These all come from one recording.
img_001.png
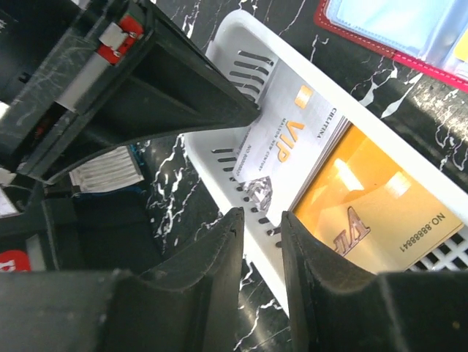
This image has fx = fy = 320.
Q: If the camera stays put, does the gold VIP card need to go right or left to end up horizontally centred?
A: Left.
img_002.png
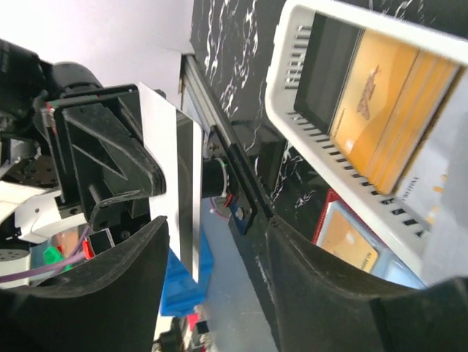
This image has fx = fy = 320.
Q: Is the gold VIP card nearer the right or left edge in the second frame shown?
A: Right.
